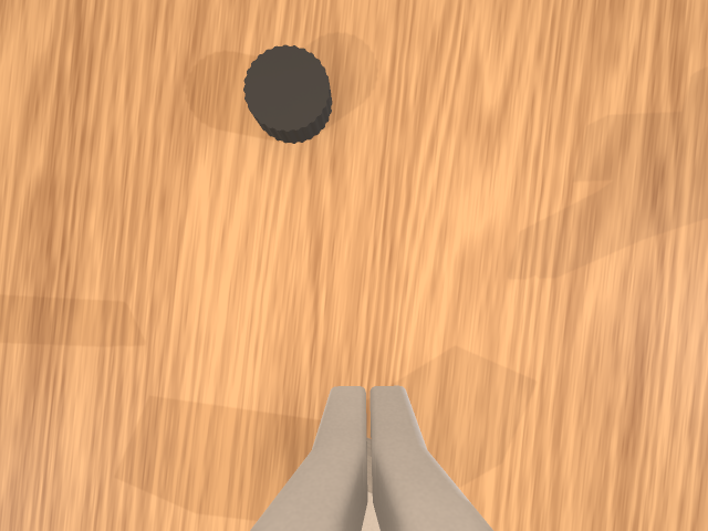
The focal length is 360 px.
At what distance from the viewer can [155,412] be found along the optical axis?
142 mm

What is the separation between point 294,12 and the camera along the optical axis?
0.465 feet

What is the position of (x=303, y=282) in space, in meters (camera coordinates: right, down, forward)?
(-0.020, 0.007, 0.142)

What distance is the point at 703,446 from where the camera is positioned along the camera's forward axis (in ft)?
0.46

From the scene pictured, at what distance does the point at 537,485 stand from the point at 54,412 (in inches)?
7.67

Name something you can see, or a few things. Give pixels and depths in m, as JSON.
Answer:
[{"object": "cap", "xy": [289, 93], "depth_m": 0.129}]

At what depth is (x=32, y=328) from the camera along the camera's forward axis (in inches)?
5.63

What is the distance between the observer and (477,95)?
141 mm

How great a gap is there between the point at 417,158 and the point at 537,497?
14.2 centimetres

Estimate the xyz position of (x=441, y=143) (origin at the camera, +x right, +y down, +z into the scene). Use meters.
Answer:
(0.035, -0.049, 0.141)

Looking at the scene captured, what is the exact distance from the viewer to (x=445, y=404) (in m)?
0.14

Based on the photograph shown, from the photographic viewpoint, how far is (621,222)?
0.14 metres

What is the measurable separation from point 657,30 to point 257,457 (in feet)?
0.76

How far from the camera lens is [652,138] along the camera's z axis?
0.460 ft

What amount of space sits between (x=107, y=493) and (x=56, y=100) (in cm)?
15.9
